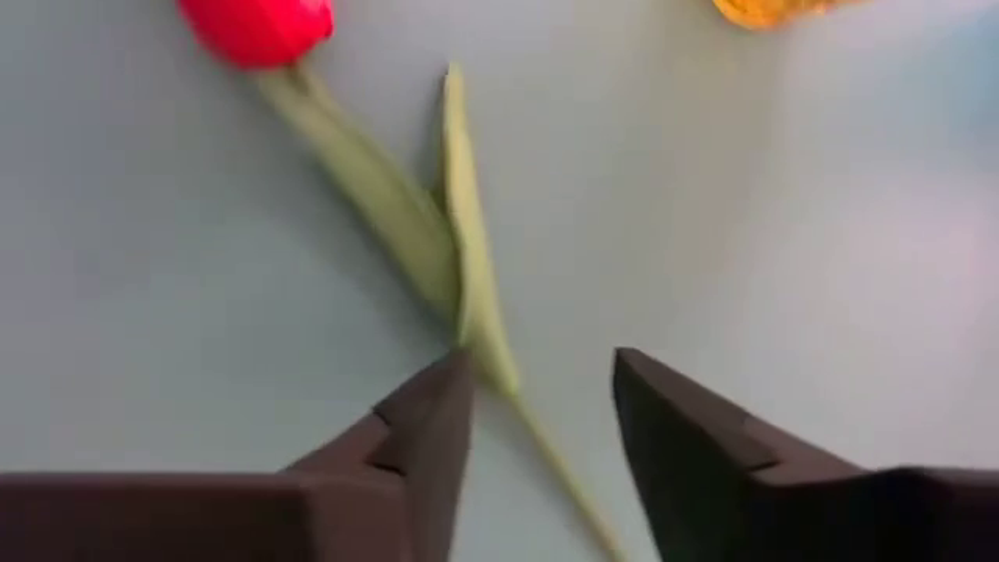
left/right shift for the red-headed artificial tulip near (x=258, y=30): Left by 2.8 inches.
vertical error from the gripper axis to the red-headed artificial tulip near (x=258, y=30), wrist view: Up by 2.8 inches.
fingers to the red-headed artificial tulip near (x=258, y=30) forward along the tool axis: 1.6 inches.
